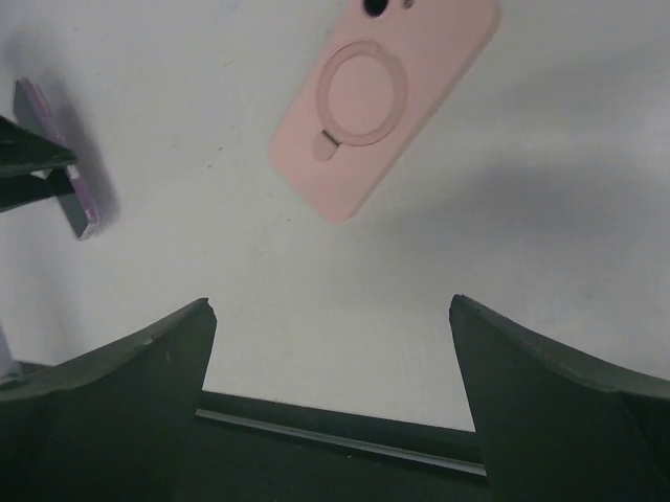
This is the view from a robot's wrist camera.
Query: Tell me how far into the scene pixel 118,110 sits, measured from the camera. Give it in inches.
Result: 14.2 in
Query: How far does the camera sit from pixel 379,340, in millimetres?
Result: 278 mm
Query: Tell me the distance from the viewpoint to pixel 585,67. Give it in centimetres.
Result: 18.3 cm
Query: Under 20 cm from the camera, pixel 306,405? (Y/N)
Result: N
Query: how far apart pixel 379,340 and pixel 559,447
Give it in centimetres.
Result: 20.1 cm
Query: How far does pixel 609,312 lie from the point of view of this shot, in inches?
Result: 7.9 in
